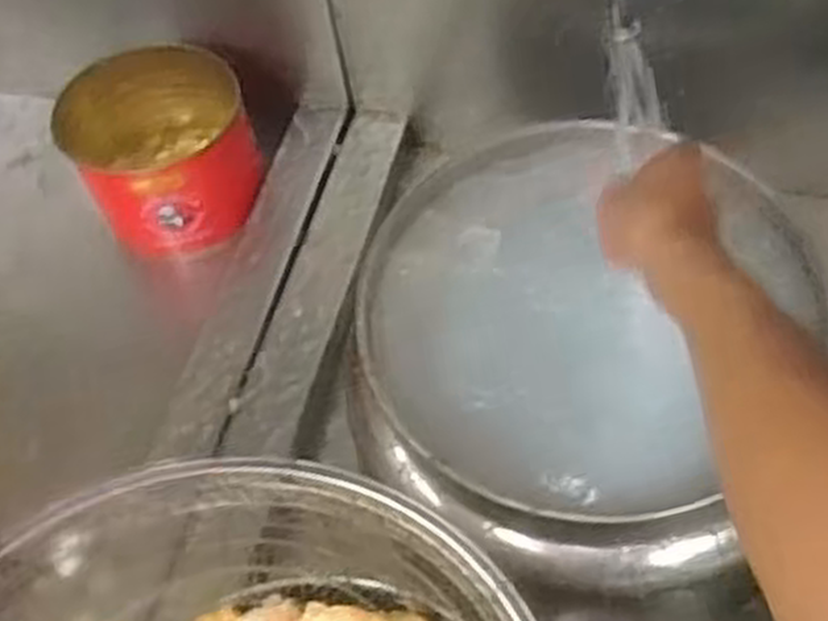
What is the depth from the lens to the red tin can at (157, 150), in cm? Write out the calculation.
Edge pixels: (54, 144), (259, 144)
Physical size parallel to the image plane ≈ 18.2 cm
Apparent size = 259 − 54 = 205 px
Focal length ≈ 1050 px
Distance from the camera = focal length × physical size ÷ apparent size = 1050 × 18.2 ÷ 205 = 93.2 cm
